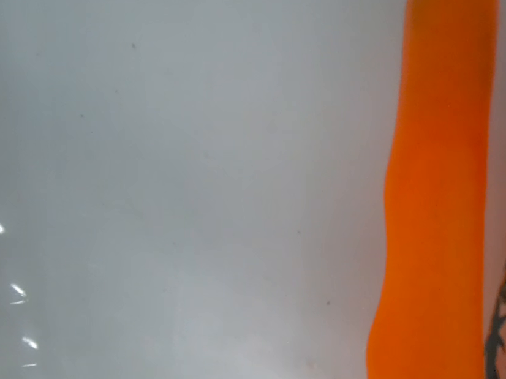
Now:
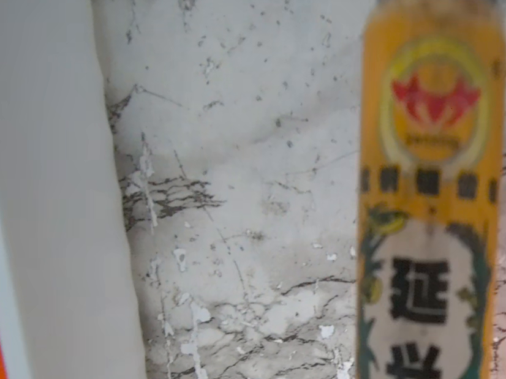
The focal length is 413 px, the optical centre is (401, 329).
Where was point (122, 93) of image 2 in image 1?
out of view
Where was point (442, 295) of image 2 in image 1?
moved
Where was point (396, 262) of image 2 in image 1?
moved
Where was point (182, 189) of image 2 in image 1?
out of view
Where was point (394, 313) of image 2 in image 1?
moved
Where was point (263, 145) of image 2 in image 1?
out of view
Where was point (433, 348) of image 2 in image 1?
moved
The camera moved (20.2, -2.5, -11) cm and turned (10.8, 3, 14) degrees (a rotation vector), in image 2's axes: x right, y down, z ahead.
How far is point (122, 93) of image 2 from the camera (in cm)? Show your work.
In image 1: out of view, so can't triangulate
Depth ≈ 17.8 cm
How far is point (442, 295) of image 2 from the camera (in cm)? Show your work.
In image 1: it moved, so can't triangulate
Depth ≈ 5.7 cm
